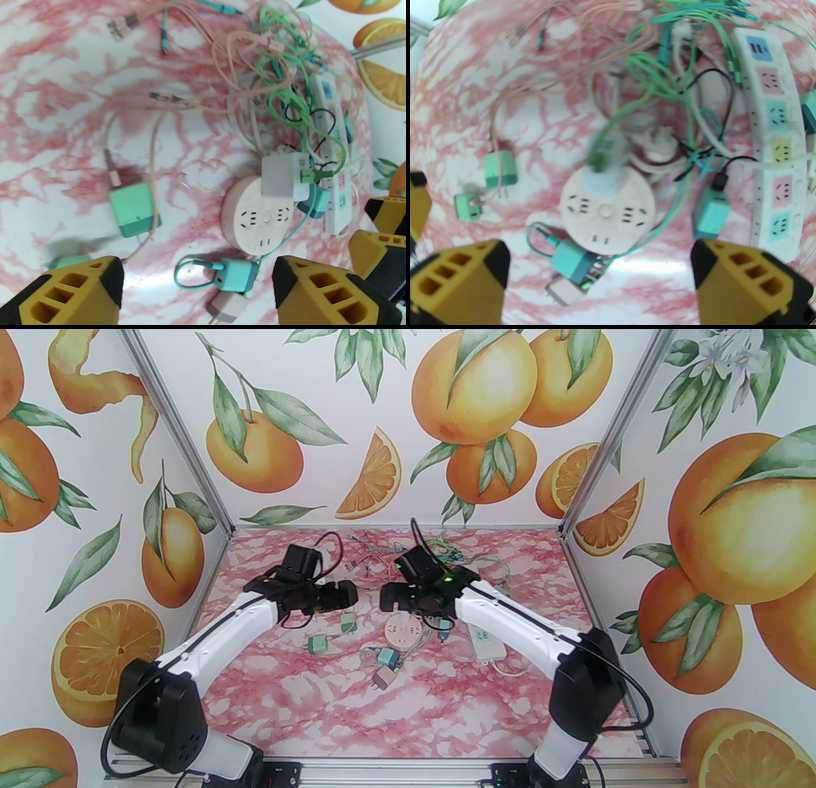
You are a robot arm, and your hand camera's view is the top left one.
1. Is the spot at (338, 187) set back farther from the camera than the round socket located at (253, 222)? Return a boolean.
true
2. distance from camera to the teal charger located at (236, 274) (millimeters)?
about 226 millimetres
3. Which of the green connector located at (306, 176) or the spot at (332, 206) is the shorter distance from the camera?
the green connector located at (306, 176)
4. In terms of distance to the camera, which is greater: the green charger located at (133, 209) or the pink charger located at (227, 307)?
the pink charger
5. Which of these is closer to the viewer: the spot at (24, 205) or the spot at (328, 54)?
the spot at (24, 205)
